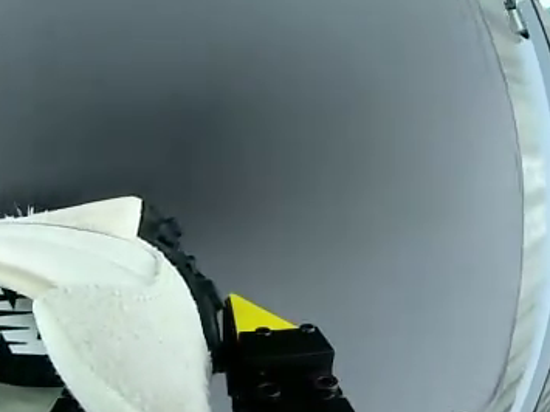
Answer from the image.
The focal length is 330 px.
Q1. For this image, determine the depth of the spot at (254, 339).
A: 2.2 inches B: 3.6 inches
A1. B

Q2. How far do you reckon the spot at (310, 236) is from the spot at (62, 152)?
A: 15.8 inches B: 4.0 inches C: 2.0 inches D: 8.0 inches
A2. D

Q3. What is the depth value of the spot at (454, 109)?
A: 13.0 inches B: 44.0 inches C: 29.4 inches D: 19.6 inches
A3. A

